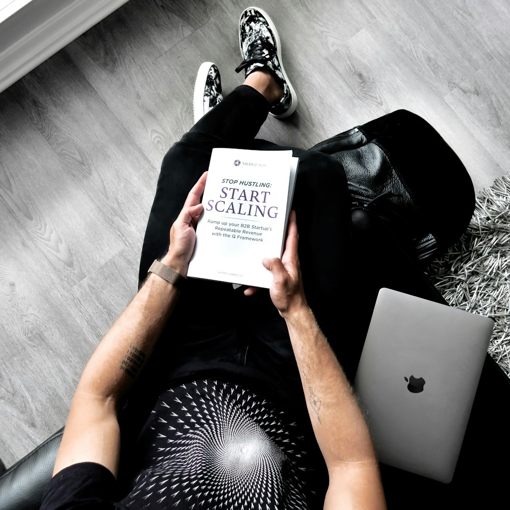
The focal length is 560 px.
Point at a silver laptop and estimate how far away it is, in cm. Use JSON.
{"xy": [421, 380], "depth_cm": 96.1}
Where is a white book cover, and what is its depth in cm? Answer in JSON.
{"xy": [244, 214], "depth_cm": 97.8}
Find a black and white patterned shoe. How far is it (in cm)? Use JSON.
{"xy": [265, 55], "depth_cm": 126.4}
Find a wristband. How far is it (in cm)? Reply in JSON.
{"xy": [167, 273], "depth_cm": 99.4}
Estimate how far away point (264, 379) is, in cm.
95.8
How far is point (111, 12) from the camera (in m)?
1.353
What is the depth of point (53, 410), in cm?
127.0
